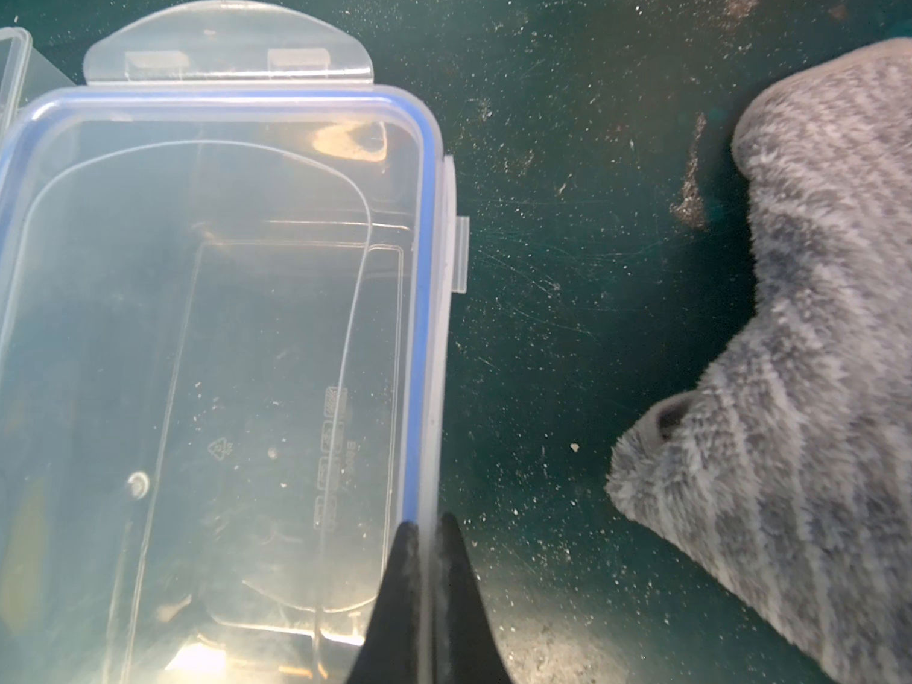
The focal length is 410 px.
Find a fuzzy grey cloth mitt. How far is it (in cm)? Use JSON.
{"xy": [845, 326], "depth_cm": 11.8}
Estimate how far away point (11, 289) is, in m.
0.114
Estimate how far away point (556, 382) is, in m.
0.181
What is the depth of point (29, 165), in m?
0.118
